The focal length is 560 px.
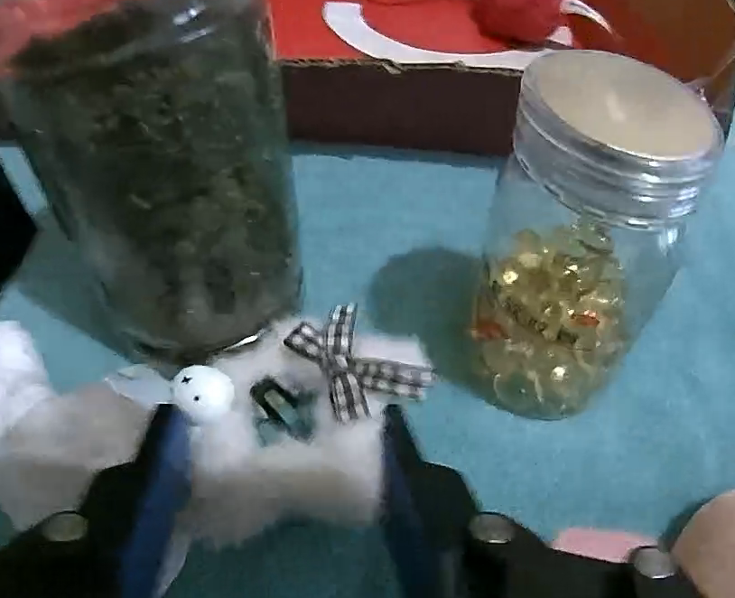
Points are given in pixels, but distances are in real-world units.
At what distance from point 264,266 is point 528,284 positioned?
58 millimetres

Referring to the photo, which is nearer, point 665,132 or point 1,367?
point 665,132

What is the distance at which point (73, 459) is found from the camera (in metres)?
0.101

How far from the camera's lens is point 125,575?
0.218ft

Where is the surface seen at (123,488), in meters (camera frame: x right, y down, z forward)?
(-0.040, 0.032, 0.083)

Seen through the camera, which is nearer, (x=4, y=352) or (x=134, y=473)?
(x=134, y=473)

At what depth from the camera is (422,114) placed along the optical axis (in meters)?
0.180

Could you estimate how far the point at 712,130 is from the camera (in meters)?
0.084

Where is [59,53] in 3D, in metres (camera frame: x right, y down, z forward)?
(-0.046, -0.038, 0.070)

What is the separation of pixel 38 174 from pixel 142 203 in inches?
0.93

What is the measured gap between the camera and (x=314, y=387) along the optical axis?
0.132m

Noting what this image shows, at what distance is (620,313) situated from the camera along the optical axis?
105mm

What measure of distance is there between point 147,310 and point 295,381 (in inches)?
1.54

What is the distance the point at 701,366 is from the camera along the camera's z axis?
14.2 cm

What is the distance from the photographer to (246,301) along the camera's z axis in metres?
0.126

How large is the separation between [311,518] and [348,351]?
43 millimetres

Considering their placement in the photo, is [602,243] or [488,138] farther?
[488,138]
